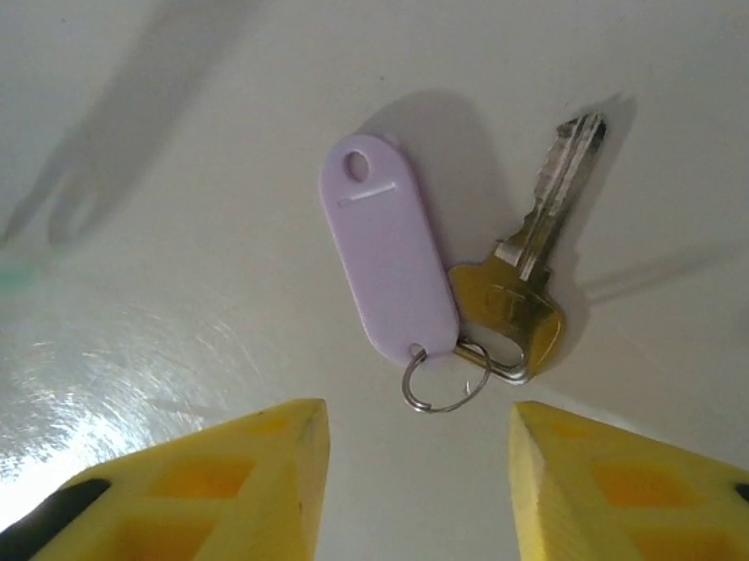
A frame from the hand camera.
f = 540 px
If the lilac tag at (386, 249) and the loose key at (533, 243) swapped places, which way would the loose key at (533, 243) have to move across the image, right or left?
Left.

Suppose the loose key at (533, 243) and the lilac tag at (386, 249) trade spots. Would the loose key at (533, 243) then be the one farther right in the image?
No.

